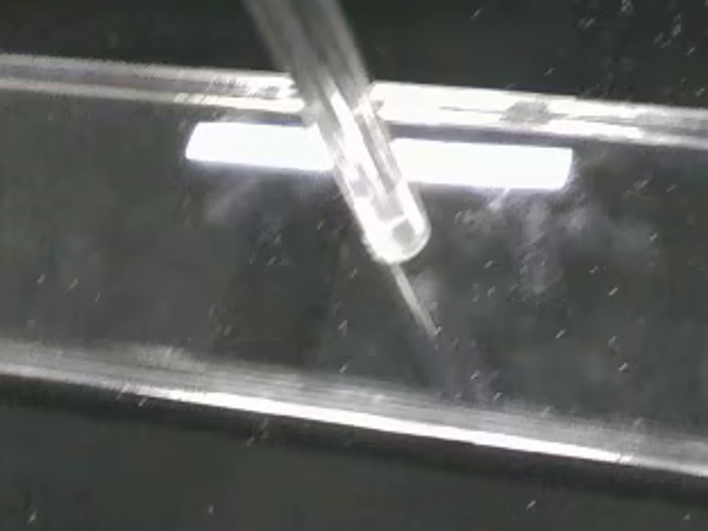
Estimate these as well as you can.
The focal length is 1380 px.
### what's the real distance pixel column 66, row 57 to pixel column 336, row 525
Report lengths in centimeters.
In the real scene, pixel column 66, row 57 and pixel column 336, row 525 are separated by 17.9 cm, point to point.

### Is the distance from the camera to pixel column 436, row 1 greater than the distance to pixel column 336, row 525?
Yes.

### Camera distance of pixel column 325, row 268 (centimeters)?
The distance between the camera and pixel column 325, row 268 comes out to 35.6 cm.

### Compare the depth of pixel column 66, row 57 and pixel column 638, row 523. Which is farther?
When pixel column 66, row 57 and pixel column 638, row 523 are compared by camera distance, the farther is pixel column 66, row 57.

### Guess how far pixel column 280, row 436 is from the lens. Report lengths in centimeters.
The camera is separated from pixel column 280, row 436 by 33.6 cm.

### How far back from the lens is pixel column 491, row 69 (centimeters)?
The scene depth at pixel column 491, row 69 is 38.2 cm.

